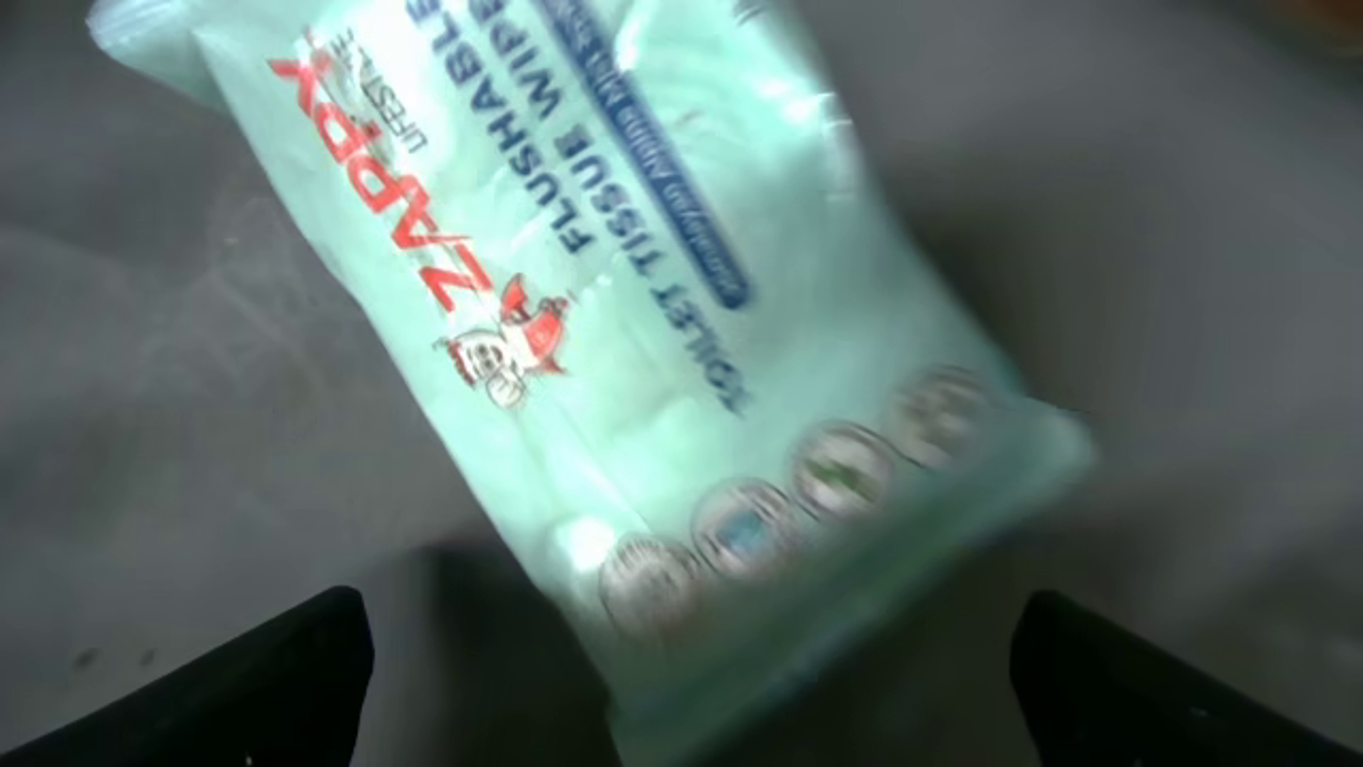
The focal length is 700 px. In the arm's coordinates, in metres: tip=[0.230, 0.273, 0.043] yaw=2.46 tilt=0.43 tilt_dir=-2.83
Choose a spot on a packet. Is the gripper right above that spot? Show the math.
Packet: at (746, 433)
Going straight down, the gripper lands at: (673, 618)
Error right in the picture: about 0.009 m
Error up in the picture: about 0.028 m
Picture right, in the arm's axes = (cos(yaw), sin(yaw)) = (cos(2.46), sin(2.46)) = (-0.777, 0.630)
Picture up, in the arm's axes = (-sin(yaw), cos(yaw)) = (-0.630, -0.777)
Move = error right * picture right + error up * picture up = 0.009 * (-0.777, 0.630) + 0.028 * (-0.630, -0.777) = (-0.025, -0.016) m
New position = tip + move = (0.230, 0.273) + (-0.025, -0.016) = (0.205, 0.257) m
Distance to move = sqrt((-0.025)^2 + (-0.016)^2) = 0.030 m
Lined up (within 0.02 m)? 0.030 >= 0.02, so no
